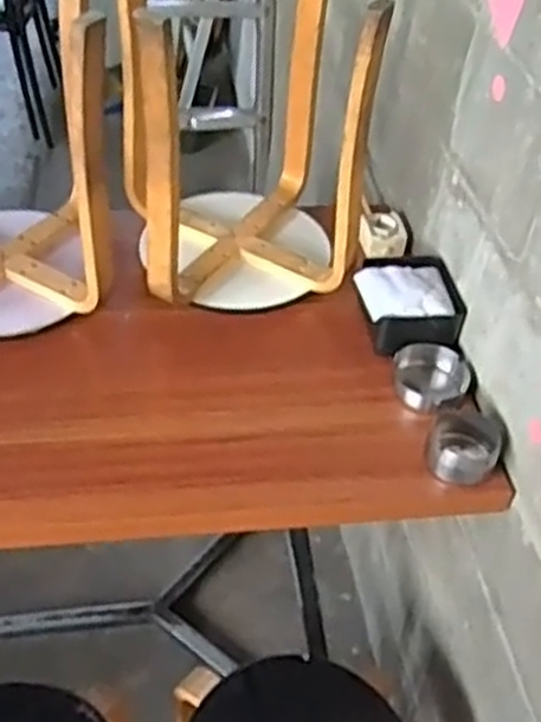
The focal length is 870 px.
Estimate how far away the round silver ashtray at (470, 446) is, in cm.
103.2
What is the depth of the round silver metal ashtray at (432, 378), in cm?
111.8
